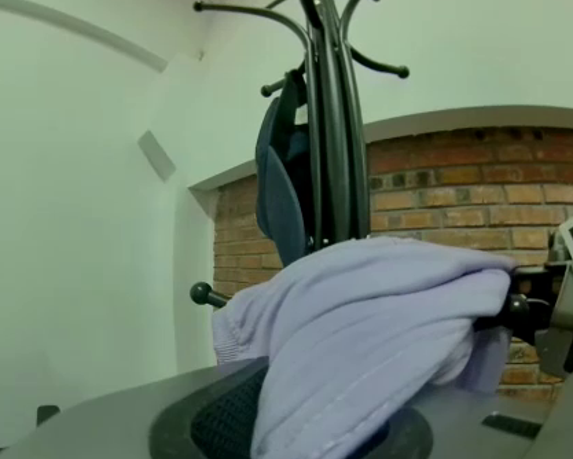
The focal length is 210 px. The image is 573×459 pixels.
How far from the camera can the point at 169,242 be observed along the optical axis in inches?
31.97

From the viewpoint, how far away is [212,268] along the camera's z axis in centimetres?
93.5

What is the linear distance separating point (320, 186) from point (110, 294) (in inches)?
35.56

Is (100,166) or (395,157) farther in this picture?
(100,166)

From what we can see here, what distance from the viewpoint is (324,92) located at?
207 millimetres

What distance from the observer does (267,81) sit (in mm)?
699

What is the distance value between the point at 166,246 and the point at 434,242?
0.964 m

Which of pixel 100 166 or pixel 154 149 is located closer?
pixel 100 166

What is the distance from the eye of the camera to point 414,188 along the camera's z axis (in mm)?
528

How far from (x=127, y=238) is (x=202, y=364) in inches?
25.98

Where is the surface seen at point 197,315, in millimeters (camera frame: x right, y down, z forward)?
(-403, 378, 830)

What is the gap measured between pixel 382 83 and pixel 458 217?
0.396 m

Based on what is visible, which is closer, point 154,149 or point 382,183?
point 382,183

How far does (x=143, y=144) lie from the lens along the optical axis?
829mm

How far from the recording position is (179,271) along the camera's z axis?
0.807 metres

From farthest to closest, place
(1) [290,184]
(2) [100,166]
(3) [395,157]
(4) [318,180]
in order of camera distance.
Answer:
(2) [100,166]
(3) [395,157]
(4) [318,180]
(1) [290,184]

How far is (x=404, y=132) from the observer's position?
1.643 ft

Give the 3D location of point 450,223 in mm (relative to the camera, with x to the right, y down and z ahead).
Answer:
(422, -28, 463)

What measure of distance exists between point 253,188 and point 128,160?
58.3 cm

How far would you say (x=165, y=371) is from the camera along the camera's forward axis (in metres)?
0.723

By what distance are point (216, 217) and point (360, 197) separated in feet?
2.910

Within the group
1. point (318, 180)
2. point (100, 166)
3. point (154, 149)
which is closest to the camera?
point (318, 180)

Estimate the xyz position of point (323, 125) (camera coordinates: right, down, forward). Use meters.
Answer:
(0.037, -0.106, 0.203)
